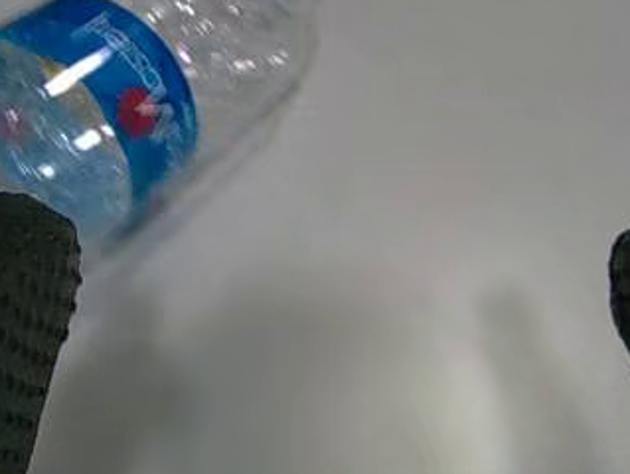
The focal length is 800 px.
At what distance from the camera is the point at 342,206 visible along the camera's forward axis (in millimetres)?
191

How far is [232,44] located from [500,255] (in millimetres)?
80

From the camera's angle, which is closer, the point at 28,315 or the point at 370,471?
the point at 28,315

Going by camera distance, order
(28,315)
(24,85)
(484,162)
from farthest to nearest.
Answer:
(484,162), (24,85), (28,315)

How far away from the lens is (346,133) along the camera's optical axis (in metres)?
0.203

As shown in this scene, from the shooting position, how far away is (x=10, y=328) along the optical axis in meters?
0.081

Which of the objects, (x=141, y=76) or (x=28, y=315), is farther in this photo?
(x=141, y=76)

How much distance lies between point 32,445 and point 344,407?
0.277ft

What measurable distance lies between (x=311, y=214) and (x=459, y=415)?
0.057 metres

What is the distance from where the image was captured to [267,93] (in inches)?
7.90

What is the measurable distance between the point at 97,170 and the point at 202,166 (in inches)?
1.50

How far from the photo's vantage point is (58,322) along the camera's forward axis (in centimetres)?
9.5

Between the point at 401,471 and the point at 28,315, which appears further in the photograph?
the point at 401,471

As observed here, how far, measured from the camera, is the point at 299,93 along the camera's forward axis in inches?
8.24

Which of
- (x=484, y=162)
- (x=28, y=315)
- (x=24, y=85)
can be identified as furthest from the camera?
(x=484, y=162)

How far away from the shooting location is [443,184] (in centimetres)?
19.5

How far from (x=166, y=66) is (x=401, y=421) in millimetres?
89

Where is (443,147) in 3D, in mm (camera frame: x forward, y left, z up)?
(202, -32, 23)

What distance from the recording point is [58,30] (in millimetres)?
161

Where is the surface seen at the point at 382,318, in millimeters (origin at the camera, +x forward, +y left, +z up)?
(176, -15, -17)

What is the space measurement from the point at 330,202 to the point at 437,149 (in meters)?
0.032

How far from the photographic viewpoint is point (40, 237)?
0.089 m

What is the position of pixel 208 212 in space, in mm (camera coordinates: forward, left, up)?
(189, 25, 6)
